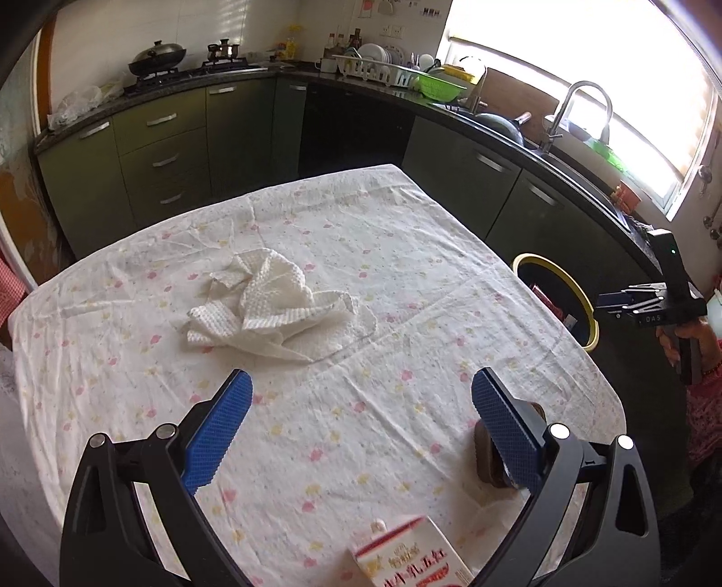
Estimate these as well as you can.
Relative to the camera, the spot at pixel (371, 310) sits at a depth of 25.8 centimetres.
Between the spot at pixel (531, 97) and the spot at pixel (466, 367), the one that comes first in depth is the spot at pixel (466, 367).
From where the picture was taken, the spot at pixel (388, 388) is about 21.1 centimetres away.
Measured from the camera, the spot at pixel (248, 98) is 106.1 centimetres away.
